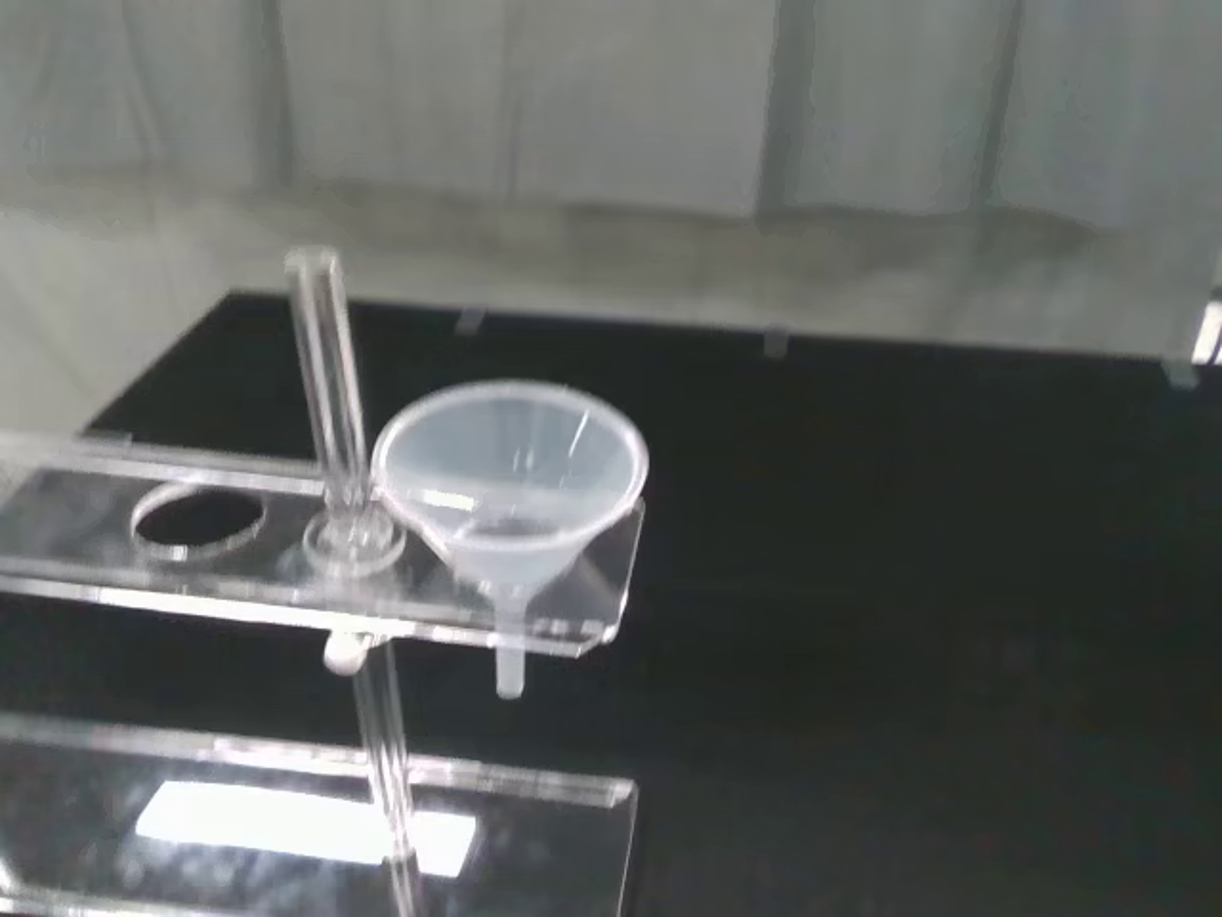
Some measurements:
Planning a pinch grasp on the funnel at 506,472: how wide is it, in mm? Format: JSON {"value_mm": 74}
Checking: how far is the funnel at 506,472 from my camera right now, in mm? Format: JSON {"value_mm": 408}
